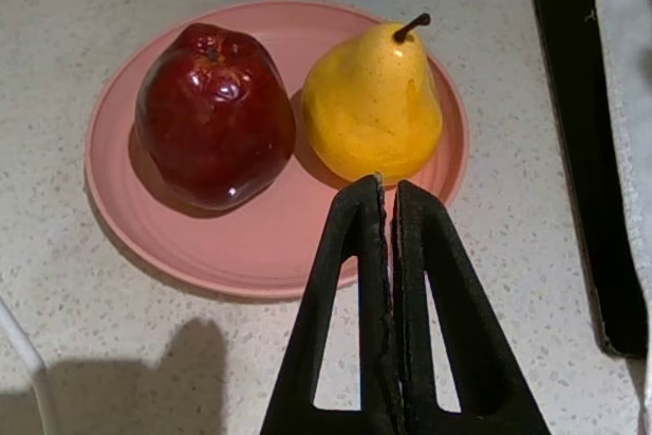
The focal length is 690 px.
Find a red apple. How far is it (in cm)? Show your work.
Position in the image: (213, 107)
Opposite edges: (170, 45), (262, 188)
Span in the image = sqrt((262 - 170)^2 + (188 - 45)^2) = 170 px
Actual span ≈ 7.7 cm
Depth = focal length * actual span / span in the image = 690 * 7.7 / 170 = 31.3 cm
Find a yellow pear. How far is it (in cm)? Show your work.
Position in the image: (369, 96)
Opposite edges: (303, 112), (436, 95)
Span in the image = sqrt((436 - 303)^2 + (112 - 95)^2) = 134 px
Actual span ≈ 6.5 cm
Depth = focal length * actual span / span in the image = 690 * 6.5 / 134 = 33.5 cm
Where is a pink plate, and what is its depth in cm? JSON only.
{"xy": [242, 250], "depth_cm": 34.4}
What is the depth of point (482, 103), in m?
0.41
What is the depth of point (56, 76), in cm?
41.8
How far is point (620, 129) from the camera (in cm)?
39.1
